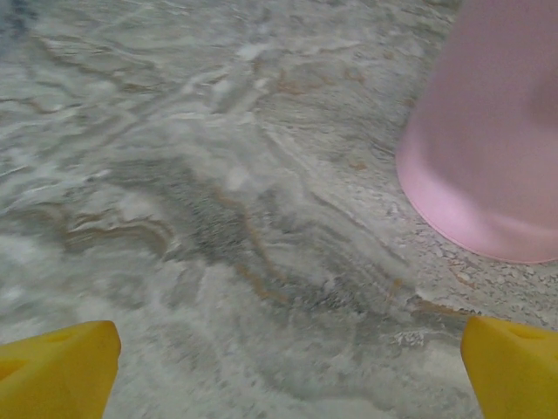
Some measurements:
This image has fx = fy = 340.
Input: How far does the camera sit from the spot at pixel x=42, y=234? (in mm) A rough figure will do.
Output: 164 mm
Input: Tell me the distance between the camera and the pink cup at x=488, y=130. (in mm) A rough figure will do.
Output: 119 mm
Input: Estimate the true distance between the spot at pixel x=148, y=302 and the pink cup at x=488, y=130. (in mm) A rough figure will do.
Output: 151 mm
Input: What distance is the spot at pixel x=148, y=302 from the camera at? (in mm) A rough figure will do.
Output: 149 mm
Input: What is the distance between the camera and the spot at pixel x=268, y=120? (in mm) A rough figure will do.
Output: 204 mm
